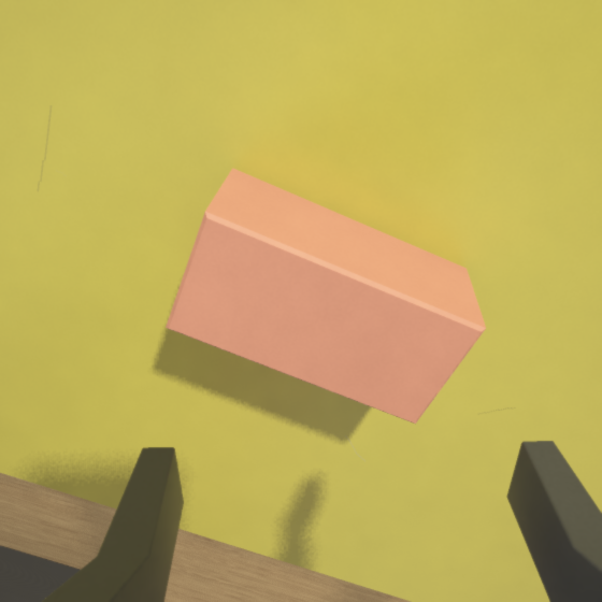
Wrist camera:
Prompt: the depth at the block at (325, 299)? Tell me briefly.
Response: The block at (325, 299) is at a depth of 14.7 centimetres.

Prompt: Guess how far pixel (539, 392) is from the lens. Tell me briefly.
Response: From the lens, pixel (539, 392) is about 20.0 centimetres away.

Prompt: How far is the block at (325, 299) to pixel (560, 260)? Answer in a sentence.
Response: The block at (325, 299) and pixel (560, 260) sit about 8.0 centimetres from each other.

Prompt: Depth of pixel (175, 92) from the viewer? Answer in a sentence.
Response: Seen from the camera, pixel (175, 92) lies at a depth of 15.8 centimetres.

Prompt: Estimate the camera's range to pixel (426, 114). Tell me briefly.
Response: The camera depth at pixel (426, 114) is 15.5 centimetres.

